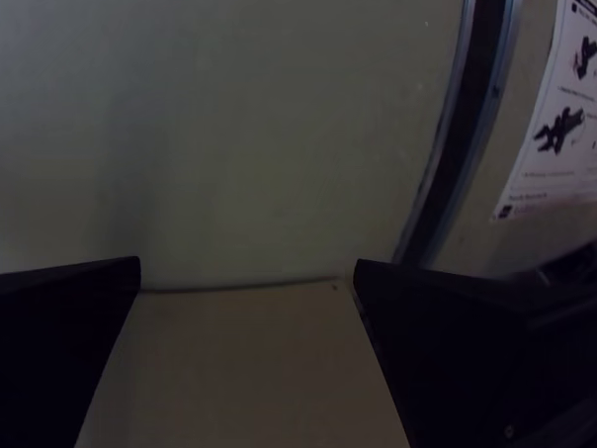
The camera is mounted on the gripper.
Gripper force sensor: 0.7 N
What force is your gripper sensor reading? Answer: 0.7 N
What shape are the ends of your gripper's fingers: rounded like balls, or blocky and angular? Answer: Blocky and angular
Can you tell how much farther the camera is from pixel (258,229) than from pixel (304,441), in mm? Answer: 128
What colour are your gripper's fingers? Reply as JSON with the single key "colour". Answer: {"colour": "black"}
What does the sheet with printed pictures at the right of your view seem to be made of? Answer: Paper
